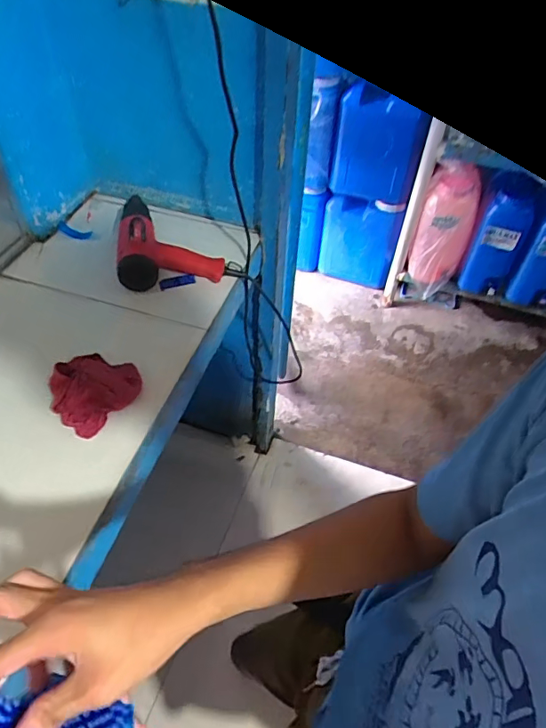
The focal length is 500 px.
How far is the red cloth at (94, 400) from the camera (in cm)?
74.6
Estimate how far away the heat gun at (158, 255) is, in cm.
100.3
